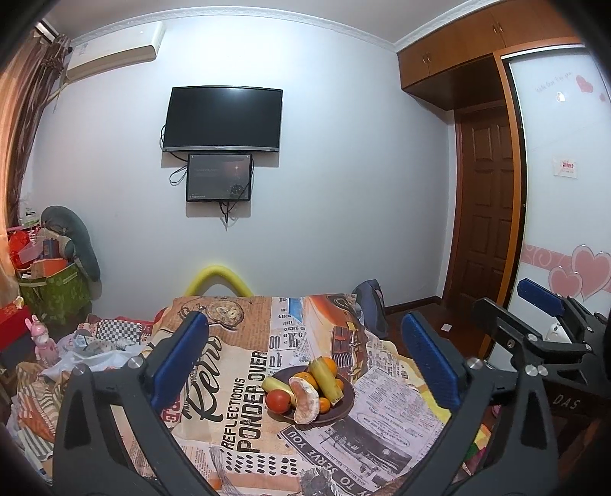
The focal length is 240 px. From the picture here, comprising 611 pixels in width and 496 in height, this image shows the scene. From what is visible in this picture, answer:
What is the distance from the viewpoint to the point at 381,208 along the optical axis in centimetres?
176.5

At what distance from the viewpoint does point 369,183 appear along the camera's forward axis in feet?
5.540

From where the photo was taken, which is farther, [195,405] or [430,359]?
[195,405]

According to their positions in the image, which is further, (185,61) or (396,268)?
(396,268)

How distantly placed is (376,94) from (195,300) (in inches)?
75.11

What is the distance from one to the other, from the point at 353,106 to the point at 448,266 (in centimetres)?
173.4

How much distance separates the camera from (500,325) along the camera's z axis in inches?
3.53

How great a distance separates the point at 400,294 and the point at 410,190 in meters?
0.951

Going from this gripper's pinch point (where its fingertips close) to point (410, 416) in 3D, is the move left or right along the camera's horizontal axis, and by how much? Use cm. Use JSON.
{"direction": "right", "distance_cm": 22.0}

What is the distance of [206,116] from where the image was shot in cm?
117.2

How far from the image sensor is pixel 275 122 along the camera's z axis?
131.9 cm

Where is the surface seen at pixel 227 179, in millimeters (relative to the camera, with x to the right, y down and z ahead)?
(-463, -393, 1295)

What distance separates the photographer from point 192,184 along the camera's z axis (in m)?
1.233

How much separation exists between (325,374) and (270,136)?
1325 millimetres

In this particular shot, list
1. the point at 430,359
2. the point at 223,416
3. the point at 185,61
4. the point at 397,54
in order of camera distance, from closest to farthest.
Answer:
the point at 430,359
the point at 223,416
the point at 185,61
the point at 397,54

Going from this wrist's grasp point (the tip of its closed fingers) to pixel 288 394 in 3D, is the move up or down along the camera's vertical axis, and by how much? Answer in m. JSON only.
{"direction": "down", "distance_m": 0.252}

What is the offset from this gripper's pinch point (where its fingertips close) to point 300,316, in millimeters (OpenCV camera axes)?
(-20, 200, 632)

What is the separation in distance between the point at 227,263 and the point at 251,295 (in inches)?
10.74

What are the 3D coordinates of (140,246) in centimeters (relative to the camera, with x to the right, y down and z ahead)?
(-107.1, 0.2, 124.6)

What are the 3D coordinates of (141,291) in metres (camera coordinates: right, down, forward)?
(-1.120, 0.312, 1.292)

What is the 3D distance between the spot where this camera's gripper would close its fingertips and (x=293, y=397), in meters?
0.377

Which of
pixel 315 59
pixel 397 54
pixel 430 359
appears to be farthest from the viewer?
pixel 397 54

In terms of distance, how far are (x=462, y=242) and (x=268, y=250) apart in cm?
177.7

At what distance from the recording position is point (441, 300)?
2.131m

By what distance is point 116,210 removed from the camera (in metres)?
1.141

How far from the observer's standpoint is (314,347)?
2.057 ft

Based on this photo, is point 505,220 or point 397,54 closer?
point 505,220
